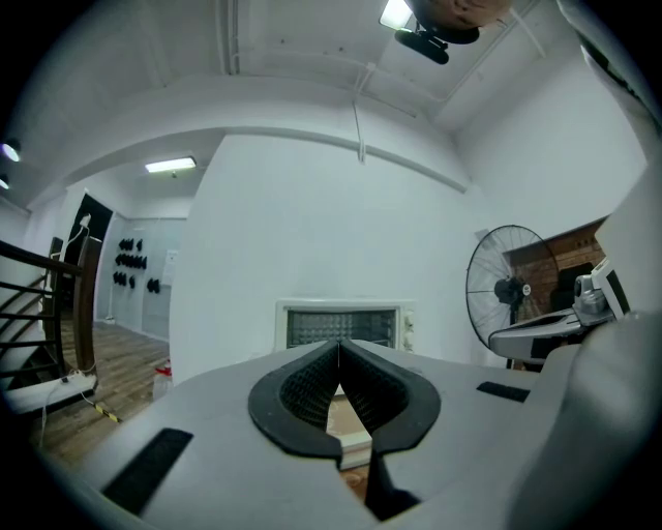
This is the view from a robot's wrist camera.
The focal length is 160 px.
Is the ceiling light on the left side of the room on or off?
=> On.
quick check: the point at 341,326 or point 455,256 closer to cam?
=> The point at 341,326.
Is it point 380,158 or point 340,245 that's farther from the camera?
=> Point 380,158.
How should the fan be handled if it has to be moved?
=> Switch it off and hold its stand.
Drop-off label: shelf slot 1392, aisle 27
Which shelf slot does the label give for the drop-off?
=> The label gives shelf slot 1392.
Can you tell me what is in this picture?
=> A wide-angle view of a white-walled room with a wooden floor, showing a black fan on the right, a window-like unit in the wall, a dark stair railing on the left, and the gripper's black jaws in front.
